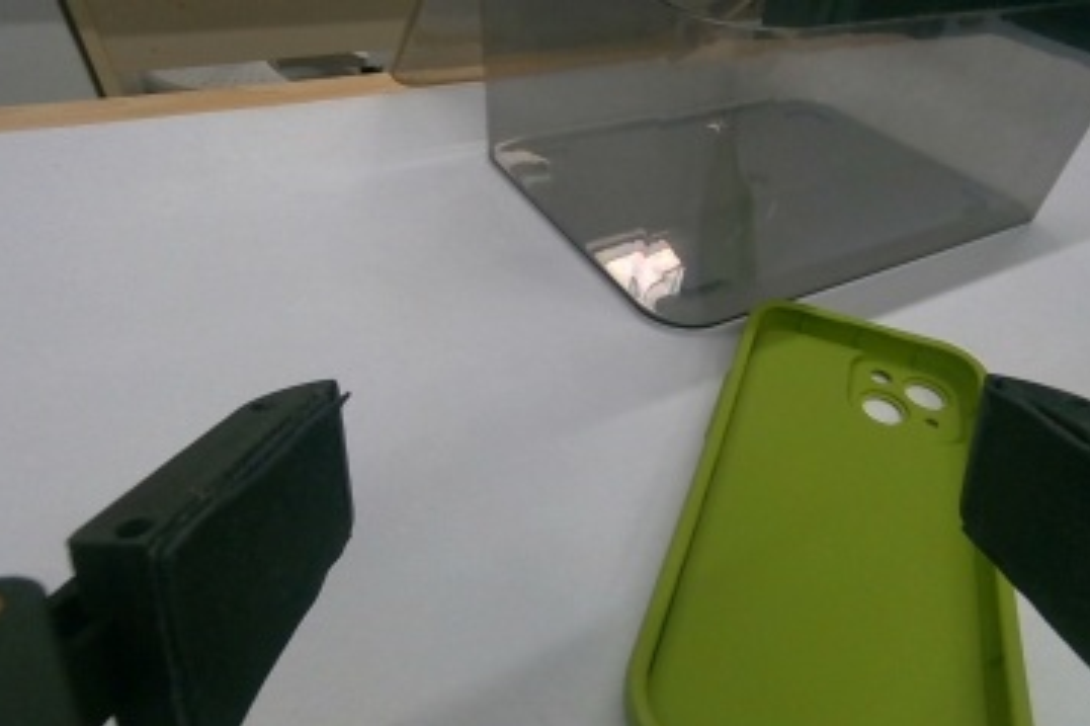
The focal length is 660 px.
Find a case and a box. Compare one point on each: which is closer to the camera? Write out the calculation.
Case: pixel (839, 548), depth ≈ 16.6 cm
Box: pixel (793, 150), depth ≈ 19.9 cm
Depths: 16.6 < 19.9
Answer: case
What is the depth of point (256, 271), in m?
0.24
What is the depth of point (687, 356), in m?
0.22
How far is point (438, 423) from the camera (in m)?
0.19
